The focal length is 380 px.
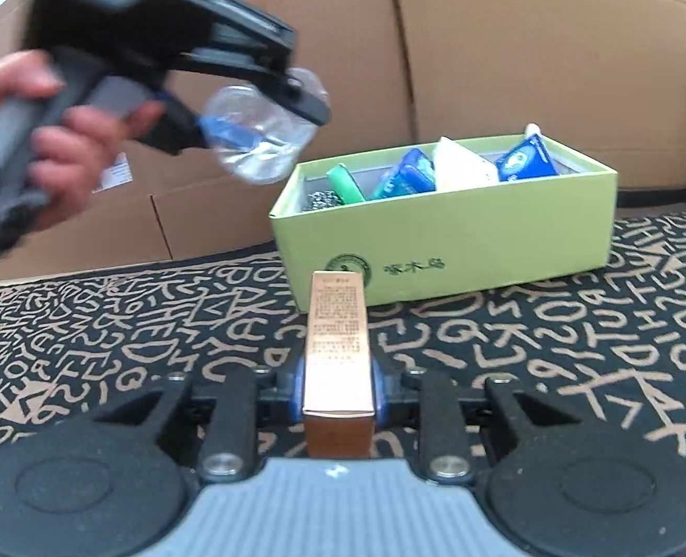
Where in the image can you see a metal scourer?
[321,199]

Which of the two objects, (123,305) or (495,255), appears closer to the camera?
(495,255)

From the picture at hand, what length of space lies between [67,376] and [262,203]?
26.9 cm

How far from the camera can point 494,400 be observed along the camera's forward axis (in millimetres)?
80

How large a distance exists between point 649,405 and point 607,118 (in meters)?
0.324

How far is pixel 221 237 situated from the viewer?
42.5cm

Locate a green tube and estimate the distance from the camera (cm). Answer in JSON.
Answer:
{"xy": [345, 184], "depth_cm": 36.1}

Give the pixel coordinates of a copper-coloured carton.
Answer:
(338, 353)

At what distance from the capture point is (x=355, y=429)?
0.091 metres

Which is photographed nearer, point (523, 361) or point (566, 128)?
point (523, 361)

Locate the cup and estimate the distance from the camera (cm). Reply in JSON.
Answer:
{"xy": [261, 135], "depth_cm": 18.0}

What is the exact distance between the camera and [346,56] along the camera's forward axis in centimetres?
35.7

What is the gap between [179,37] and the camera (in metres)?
0.130

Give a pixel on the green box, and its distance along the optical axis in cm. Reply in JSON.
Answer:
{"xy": [444, 239], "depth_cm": 28.1}

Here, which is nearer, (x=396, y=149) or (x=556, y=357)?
(x=556, y=357)

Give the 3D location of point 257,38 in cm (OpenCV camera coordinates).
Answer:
(-3.7, -10.3, 14.0)

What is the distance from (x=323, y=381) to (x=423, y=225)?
0.199m

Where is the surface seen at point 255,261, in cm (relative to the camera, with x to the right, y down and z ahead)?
(-10.0, -1.9, 43.3)

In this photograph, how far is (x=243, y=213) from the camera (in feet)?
1.349

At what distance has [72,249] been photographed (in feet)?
1.433

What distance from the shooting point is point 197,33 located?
0.431 feet
